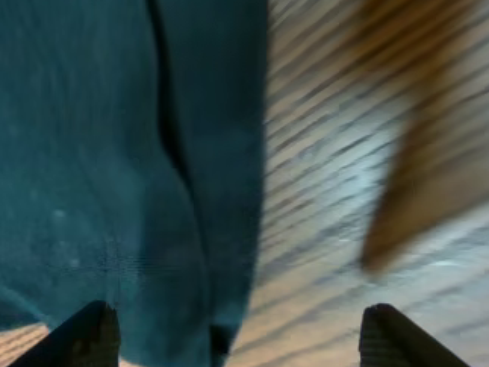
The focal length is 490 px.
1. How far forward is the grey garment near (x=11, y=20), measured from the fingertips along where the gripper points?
0.017 meters.
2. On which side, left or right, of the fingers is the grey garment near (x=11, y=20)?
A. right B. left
B
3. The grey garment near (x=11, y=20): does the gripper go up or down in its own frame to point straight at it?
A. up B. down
A
